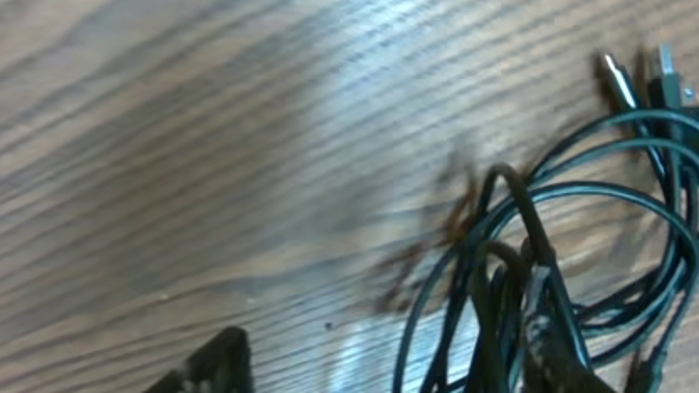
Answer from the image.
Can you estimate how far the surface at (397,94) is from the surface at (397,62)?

1.3 centimetres

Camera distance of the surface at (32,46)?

20.3 centimetres

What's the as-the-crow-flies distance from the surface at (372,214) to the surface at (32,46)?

14.1 centimetres

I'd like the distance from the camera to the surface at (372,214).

23.0 centimetres

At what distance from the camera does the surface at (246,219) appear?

22.6 centimetres

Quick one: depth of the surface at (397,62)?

21.5 centimetres

